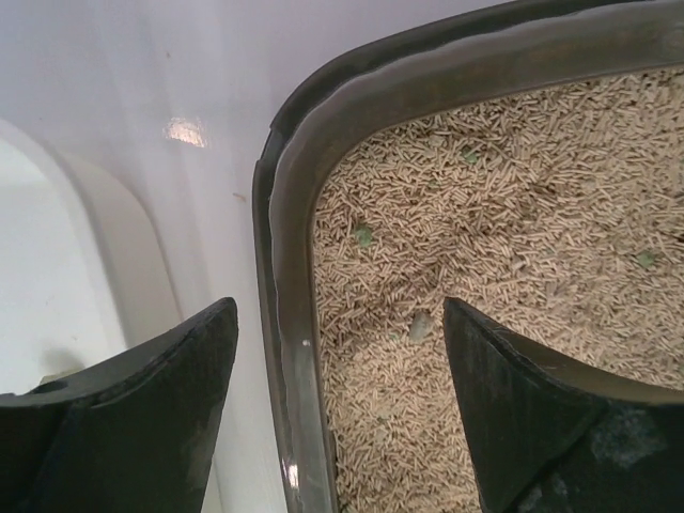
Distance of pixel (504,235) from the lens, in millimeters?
206 millimeters.

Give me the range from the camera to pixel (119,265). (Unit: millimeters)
230 millimeters.

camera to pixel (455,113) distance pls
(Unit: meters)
0.193 meters.

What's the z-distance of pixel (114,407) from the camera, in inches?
2.8 inches.

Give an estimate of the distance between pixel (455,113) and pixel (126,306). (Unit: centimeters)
20.3 centimeters.

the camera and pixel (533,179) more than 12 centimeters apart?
Yes.

